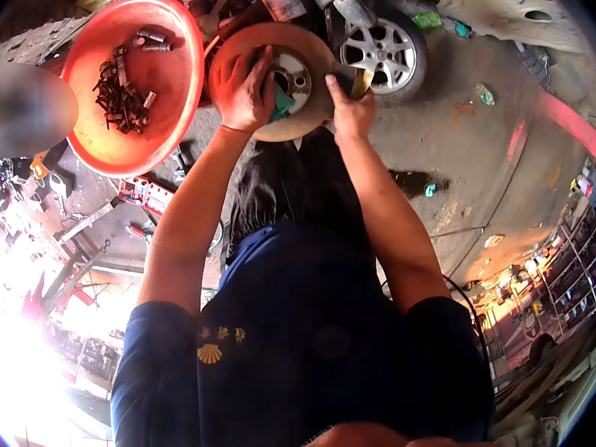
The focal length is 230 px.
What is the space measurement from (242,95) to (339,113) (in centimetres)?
17.5

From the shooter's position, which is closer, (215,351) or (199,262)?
(215,351)

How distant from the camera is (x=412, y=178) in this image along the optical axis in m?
1.47

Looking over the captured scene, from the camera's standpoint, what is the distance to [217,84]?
0.33 meters

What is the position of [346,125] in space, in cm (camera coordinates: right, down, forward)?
(8.7, -17.2, 37.2)

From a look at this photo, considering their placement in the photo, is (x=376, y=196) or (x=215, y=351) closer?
(x=215, y=351)

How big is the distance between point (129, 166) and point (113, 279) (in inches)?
123.61

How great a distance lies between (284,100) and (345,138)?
0.13 metres

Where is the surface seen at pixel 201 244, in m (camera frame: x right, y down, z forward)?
(-0.153, 0.033, 0.339)

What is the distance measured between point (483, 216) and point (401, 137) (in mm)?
1429

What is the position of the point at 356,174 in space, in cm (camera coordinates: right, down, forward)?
(10.4, -8.6, 39.2)

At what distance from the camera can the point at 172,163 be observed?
127.8cm

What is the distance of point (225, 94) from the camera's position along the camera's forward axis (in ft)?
1.06

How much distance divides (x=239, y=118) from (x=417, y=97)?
108.8cm

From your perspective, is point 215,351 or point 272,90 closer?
point 215,351

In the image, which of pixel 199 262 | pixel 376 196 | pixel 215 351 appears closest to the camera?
pixel 215 351

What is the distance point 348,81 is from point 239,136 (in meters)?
0.23

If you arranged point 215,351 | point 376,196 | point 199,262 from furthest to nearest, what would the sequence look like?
point 376,196
point 199,262
point 215,351

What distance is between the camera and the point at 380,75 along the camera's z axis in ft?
2.87

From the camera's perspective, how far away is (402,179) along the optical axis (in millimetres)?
1477

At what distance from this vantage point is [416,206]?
5.450ft

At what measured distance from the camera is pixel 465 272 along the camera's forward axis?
8.126 feet

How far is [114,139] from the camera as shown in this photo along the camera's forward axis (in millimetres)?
385
